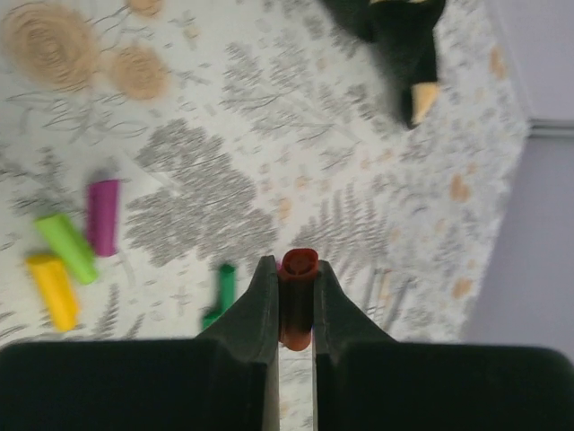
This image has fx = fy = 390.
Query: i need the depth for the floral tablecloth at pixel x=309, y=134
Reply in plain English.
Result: Judging by eye, the floral tablecloth at pixel x=309, y=134 is 31.4 centimetres from the camera.
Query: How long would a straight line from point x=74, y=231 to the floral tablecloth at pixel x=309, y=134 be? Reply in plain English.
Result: The floral tablecloth at pixel x=309, y=134 lies at a distance from point x=74, y=231 of about 18.6 centimetres.
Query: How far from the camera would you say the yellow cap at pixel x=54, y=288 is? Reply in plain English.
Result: The yellow cap at pixel x=54, y=288 lies at roughly 19.4 centimetres from the camera.
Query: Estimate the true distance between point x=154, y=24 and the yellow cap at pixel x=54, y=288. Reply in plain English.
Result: A string stretched from point x=154, y=24 to the yellow cap at pixel x=54, y=288 would measure 14.9 centimetres.
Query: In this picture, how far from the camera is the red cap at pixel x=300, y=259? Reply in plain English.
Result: The picture puts the red cap at pixel x=300, y=259 at a depth of 12.9 centimetres.
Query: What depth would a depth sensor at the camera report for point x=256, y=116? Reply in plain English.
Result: Looking through the camera, point x=256, y=116 is about 27.4 centimetres away.
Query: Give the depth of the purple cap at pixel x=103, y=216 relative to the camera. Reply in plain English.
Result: The camera is separated from the purple cap at pixel x=103, y=216 by 20.5 centimetres.
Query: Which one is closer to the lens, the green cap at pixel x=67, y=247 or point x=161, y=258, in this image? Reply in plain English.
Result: Looking at the green cap at pixel x=67, y=247 and point x=161, y=258, the camera sits closer to the green cap at pixel x=67, y=247.
